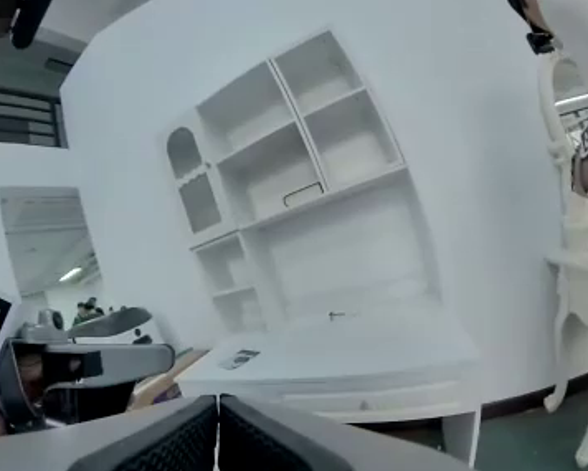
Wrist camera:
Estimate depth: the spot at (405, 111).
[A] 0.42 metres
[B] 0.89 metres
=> [B] 0.89 metres
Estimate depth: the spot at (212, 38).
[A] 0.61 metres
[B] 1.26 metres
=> [B] 1.26 metres
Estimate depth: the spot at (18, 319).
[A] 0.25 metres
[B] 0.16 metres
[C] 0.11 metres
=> [C] 0.11 metres
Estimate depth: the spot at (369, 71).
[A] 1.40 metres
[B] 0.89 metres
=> [B] 0.89 metres
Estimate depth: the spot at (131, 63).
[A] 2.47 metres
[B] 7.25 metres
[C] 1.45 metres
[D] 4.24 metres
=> [C] 1.45 metres
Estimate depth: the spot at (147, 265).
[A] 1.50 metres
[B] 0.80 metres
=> [A] 1.50 metres
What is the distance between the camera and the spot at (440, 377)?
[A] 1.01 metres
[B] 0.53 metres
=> [B] 0.53 metres
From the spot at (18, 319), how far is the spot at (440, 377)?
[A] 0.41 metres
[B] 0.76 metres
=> [B] 0.76 metres
